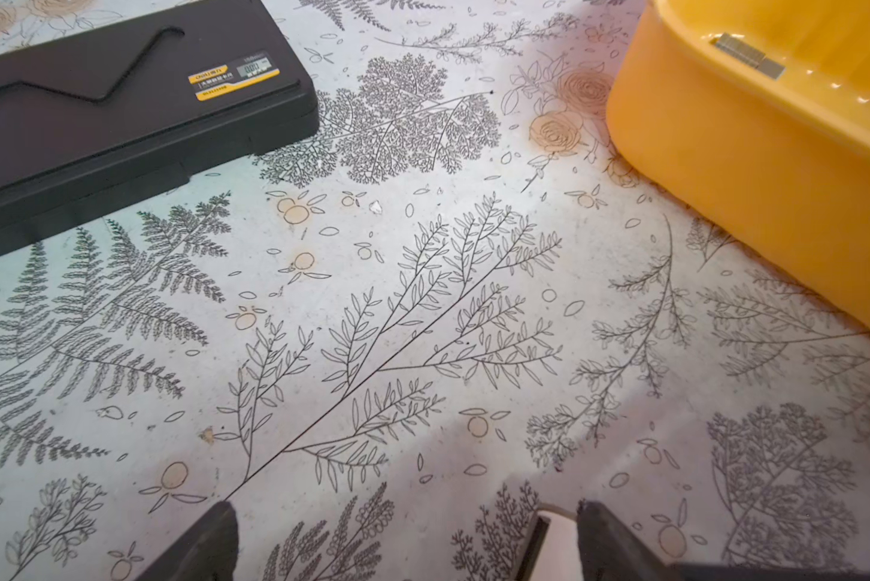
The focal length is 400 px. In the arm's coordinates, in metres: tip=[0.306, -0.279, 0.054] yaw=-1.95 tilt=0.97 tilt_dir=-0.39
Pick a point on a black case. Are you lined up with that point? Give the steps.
Black case: pixel (14, 145)
Where the gripper would land if lowered straight down: (405, 528)
Offset right in the picture ~ -0.162 m
Offset up in the picture ~ 0.132 m
Picture right, in the arm's axes = (cos(yaw), sin(yaw)) = (cos(-1.95), sin(-1.95)) = (-0.370, -0.929)
Picture up, in the arm's axes = (-sin(yaw), cos(yaw)) = (0.929, -0.370)
Move = offset right * picture right + offset up * picture up = -0.162 * (-0.370, -0.929) + 0.132 * (0.929, -0.370) = (0.183, 0.102) m
Target = tip + move = (0.306, -0.279) + (0.183, 0.102) = (0.489, -0.177) m
Distance to move = sqrt(0.183**2 + 0.102**2) = 0.210 m
Lined up (within 0.02 m)? 0.210 >= 0.02, so no
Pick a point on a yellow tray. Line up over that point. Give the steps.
Yellow tray: pixel (840, 162)
Where the gripper would land if lowered straight down: (405, 528)
Offset right in the picture ~ 0.146 m
Offset up in the picture ~ 0.099 m
Picture right, in the arm's axes = (cos(yaw), sin(yaw)) = (cos(-1.95), sin(-1.95)) = (-0.370, -0.929)
Picture up, in the arm's axes = (-sin(yaw), cos(yaw)) = (0.929, -0.370)
Move = offset right * picture right + offset up * picture up = 0.146 * (-0.370, -0.929) + 0.099 * (0.929, -0.370) = (0.038, -0.172) m
Target = tip + move = (0.306, -0.279) + (0.038, -0.172) = (0.344, -0.451) m
Distance to move = sqrt(0.038**2 + (-0.172)**2) = 0.176 m
Already lined up (within 0.02 m)? 0.176 >= 0.02, so no
